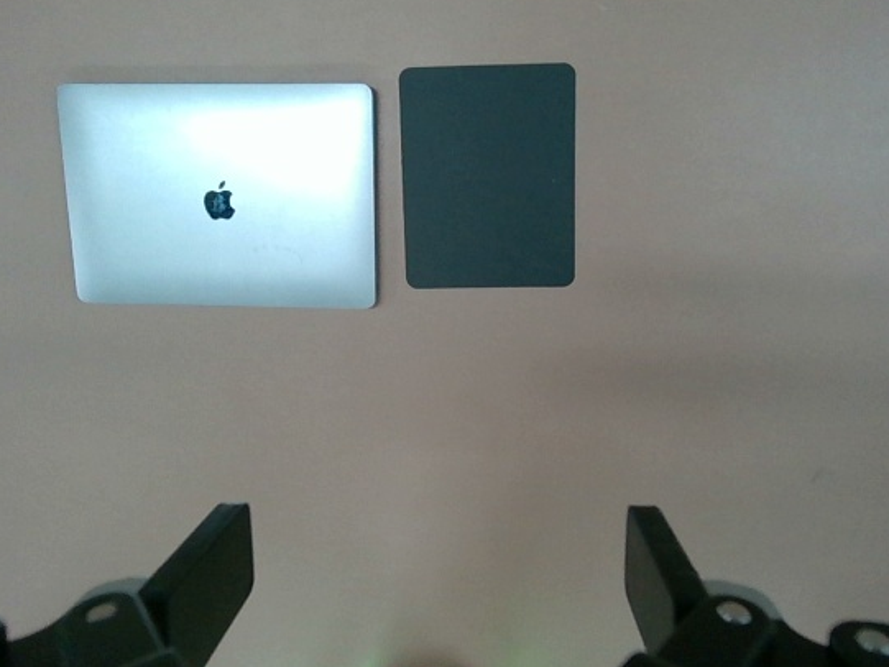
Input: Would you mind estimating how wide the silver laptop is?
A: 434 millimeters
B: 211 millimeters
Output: B: 211 millimeters
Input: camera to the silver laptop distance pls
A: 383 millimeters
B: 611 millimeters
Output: B: 611 millimeters
